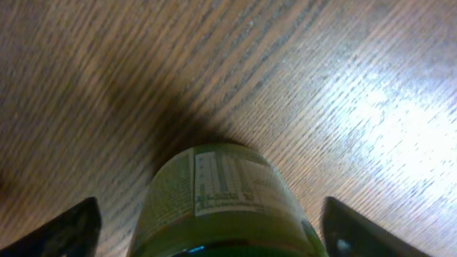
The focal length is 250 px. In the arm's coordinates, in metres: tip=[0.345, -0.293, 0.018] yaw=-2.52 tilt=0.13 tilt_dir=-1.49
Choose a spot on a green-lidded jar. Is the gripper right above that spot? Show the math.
Green-lidded jar: at (223, 211)
Going straight down, the gripper lands at: (209, 174)
Gap right in the picture ≈ 0.001 m
Gap up in the picture ≈ 0.017 m (measured parallel to the ground, though from here the point appears below the landing spot)
Picture right, in the arm's axes = (cos(yaw), sin(yaw)) = (cos(-2.52), sin(-2.52)) = (-0.813, -0.582)
Picture up, in the arm's axes = (-sin(yaw), cos(yaw)) = (0.582, -0.813)
Move = gap right × picture right + gap up × picture up = 0.001 × (-0.813, -0.582) + 0.017 × (0.582, -0.813) = (0.009, -0.014) m
Target = tip + move = (0.345, -0.293) + (0.009, -0.014) = (0.354, -0.307) m
Distance to move = √(0.009² + (-0.014)²) = 0.017 m
Lined up (within 0.02 m)? 0.017 < 0.02, so yes
